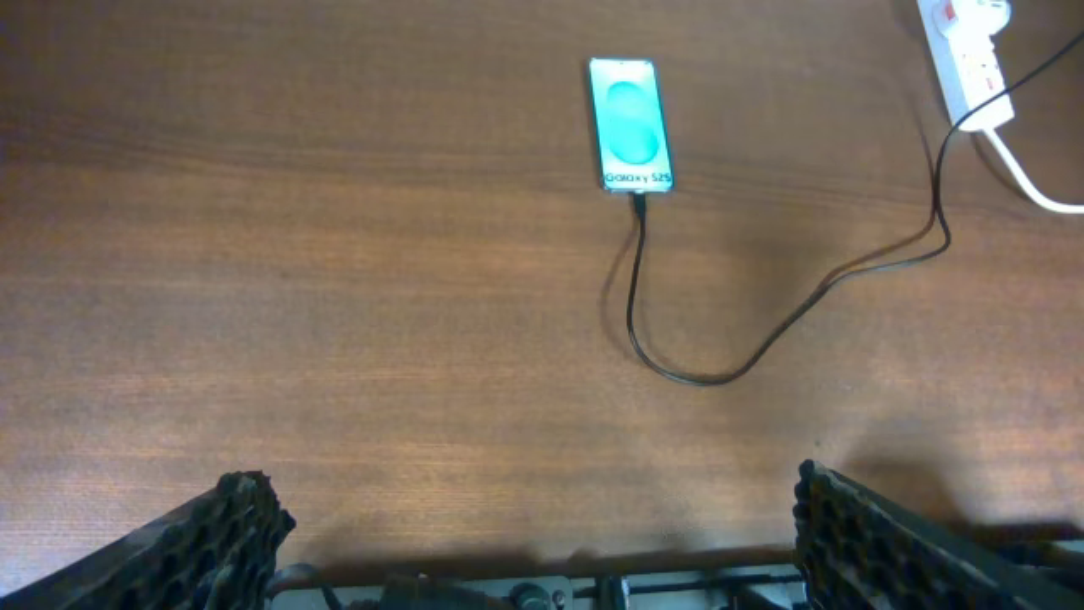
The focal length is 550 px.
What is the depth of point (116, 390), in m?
0.396
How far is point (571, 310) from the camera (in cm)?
47.5
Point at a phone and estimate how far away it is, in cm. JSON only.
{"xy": [634, 149], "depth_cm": 52.5}
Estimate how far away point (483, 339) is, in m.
0.454
